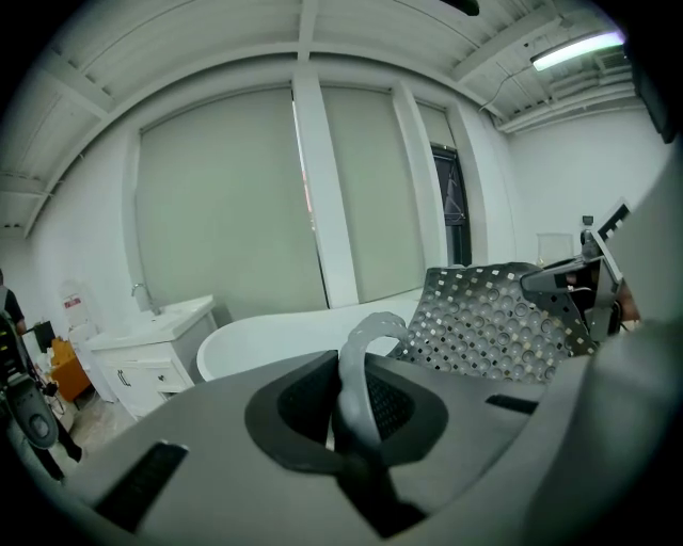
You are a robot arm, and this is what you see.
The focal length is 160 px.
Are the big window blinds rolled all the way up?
No, the large blinds are pulled down.
Can you tell me whether the bathtub at <288, 330> or the spot at <348, 131> is closer to the camera?
the bathtub at <288, 330>
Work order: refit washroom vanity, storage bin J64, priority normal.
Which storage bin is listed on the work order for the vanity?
The work order lists storage bin J64.
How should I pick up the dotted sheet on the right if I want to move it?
Grip it firmly by an edge and support it as you lift, since it looks flexible and may flop.
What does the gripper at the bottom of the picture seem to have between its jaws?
A curved, translucent grey strip
Could you estimate how far the spot at <424, 252> is from the camera, in m?
about 1.468 metres
So how far away from us is the spot at <274, 280> in this picture, in m?
about 1.169 metres
